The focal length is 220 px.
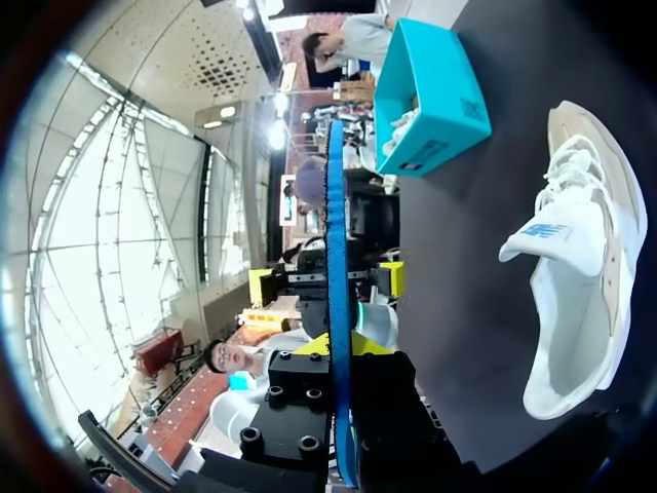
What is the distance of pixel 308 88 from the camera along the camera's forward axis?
15.597ft

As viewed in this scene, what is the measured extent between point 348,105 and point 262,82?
3.23 m

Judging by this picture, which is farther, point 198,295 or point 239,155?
point 239,155

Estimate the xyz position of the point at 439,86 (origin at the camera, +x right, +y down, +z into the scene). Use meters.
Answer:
(0.159, -0.272, 0.250)

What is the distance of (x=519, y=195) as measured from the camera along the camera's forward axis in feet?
0.75

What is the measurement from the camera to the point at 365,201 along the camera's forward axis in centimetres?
204.8

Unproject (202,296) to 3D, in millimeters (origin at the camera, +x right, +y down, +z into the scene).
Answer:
(-4136, 1291, 5328)

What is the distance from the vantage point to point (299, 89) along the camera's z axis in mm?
4703

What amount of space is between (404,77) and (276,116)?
6.37 meters

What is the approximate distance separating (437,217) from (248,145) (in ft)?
22.00

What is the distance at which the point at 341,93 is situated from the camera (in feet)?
13.75

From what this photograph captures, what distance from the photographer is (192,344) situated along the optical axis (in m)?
4.49

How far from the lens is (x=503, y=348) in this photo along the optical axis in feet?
0.82

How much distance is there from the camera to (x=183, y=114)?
4.12 meters

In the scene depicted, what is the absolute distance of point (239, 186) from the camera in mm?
6047

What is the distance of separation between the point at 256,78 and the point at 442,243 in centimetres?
710.2

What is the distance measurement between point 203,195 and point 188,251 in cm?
178.6

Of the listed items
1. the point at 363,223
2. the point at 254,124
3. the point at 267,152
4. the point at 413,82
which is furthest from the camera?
the point at 267,152

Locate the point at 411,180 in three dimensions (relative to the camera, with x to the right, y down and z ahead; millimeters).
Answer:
(239, -253, 702)

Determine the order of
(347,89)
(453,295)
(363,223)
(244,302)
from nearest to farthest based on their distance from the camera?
1. (453,295)
2. (363,223)
3. (347,89)
4. (244,302)

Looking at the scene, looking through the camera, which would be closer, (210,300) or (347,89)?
(347,89)

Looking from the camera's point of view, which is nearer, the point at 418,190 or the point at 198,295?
the point at 418,190

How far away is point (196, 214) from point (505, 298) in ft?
23.16
